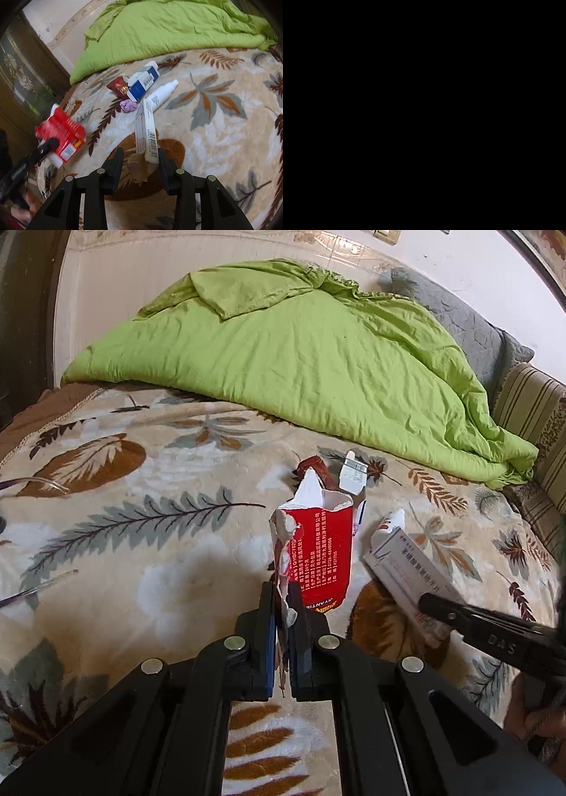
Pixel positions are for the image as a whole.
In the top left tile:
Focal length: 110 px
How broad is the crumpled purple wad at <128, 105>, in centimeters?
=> about 3.5 cm
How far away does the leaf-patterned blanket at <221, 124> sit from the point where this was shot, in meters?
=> about 0.133 m
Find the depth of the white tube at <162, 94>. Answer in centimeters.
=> about 19.7 cm
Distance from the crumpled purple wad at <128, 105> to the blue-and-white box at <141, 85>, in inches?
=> about 2.2 in
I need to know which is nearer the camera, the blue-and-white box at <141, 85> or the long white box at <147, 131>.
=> the long white box
